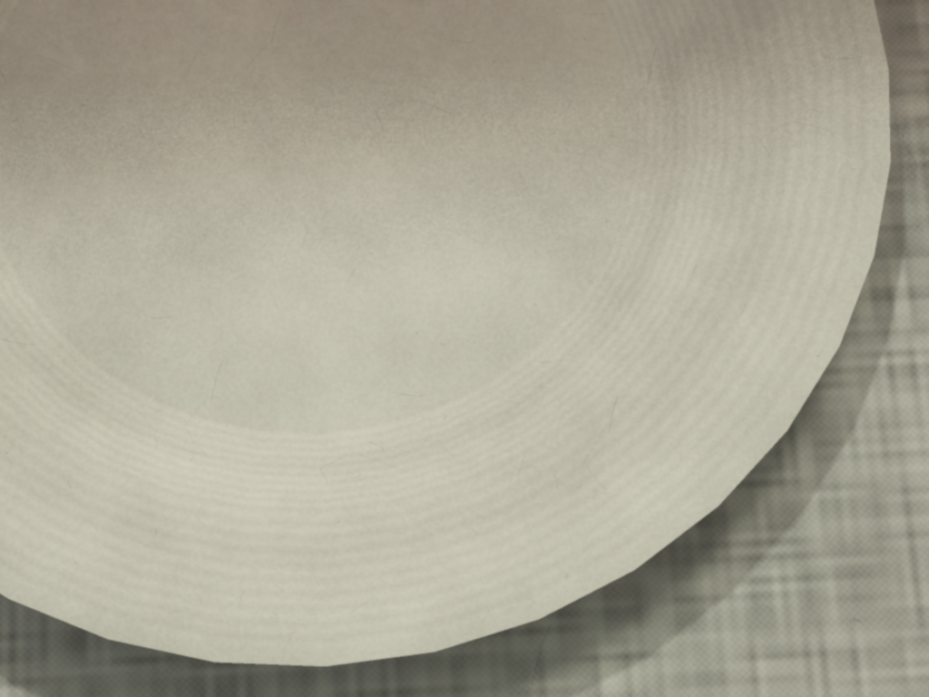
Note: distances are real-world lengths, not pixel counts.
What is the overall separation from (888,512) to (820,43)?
0.090 metres

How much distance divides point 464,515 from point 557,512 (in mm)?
17

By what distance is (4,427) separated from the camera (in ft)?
1.597

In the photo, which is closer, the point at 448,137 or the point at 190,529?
the point at 190,529

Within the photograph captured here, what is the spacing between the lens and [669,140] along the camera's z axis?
0.513m

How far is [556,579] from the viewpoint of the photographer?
47.2cm

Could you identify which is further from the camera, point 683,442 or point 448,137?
point 448,137

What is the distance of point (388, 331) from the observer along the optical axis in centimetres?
50.1

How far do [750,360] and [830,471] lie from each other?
27 mm

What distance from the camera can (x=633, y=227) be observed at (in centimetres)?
50.8

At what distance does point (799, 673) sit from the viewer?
483mm

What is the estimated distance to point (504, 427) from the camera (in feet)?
1.611

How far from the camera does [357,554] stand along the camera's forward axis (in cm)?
47.8

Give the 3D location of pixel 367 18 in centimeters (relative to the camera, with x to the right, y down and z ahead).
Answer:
(-1.9, -6.4, 52.4)

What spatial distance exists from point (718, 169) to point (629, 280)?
1.08 inches

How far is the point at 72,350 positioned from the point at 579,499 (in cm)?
9.9

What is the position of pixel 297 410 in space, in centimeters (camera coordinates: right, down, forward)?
(-3.1, 1.1, 49.6)

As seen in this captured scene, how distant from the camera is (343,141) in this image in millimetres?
515

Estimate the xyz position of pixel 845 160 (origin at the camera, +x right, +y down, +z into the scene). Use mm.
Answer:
(71, -35, 502)

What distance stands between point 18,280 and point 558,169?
0.342 ft
